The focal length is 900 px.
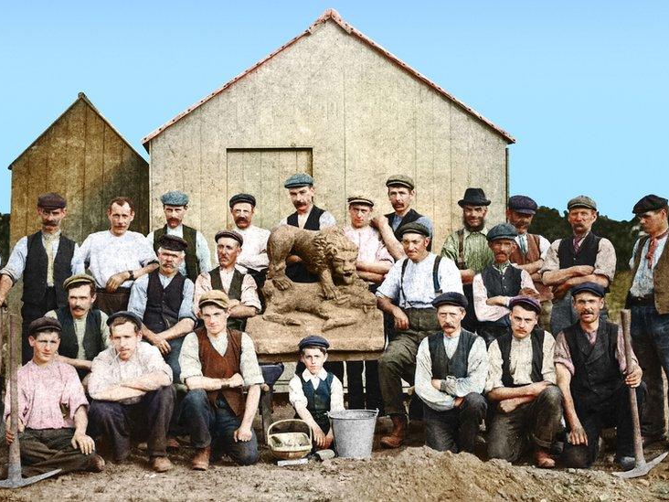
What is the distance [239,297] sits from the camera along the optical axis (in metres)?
8.19

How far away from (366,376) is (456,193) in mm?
3409

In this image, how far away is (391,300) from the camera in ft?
27.2

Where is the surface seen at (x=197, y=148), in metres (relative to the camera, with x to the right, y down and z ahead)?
(-1.68, -1.26, 11.09)

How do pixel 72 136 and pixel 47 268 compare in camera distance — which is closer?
pixel 47 268

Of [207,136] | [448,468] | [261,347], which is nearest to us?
[448,468]

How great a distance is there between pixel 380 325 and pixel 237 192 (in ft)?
12.3

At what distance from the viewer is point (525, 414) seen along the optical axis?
290 inches

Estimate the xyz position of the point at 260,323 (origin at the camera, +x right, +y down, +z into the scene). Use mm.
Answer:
(-649, 636, 7950)

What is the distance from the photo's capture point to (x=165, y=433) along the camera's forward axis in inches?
283

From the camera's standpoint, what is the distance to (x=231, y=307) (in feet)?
26.5

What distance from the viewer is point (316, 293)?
26.8 feet

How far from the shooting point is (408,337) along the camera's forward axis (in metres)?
8.08

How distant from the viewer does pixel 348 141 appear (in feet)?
36.6

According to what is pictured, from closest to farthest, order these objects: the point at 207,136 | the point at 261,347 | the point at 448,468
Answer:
the point at 448,468 < the point at 261,347 < the point at 207,136

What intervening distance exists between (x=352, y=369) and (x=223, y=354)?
1653 mm

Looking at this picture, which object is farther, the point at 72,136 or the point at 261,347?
the point at 72,136

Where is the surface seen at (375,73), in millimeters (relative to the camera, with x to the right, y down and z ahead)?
(504, -2199, 11215)

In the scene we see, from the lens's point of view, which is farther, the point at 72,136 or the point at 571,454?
the point at 72,136

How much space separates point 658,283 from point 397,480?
327 cm

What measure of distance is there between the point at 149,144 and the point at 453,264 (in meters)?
4.62

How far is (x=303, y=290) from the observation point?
8184mm

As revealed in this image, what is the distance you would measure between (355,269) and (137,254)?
6.62 ft
